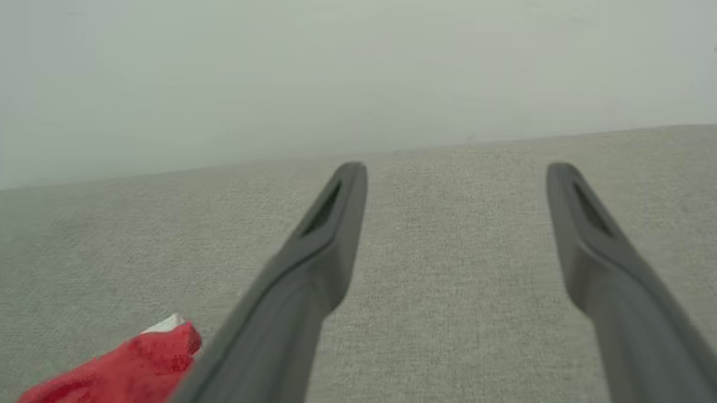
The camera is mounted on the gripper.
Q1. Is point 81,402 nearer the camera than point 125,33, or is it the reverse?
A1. point 81,402

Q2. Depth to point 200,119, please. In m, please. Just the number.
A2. 0.700

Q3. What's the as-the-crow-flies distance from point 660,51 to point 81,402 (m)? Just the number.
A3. 0.640

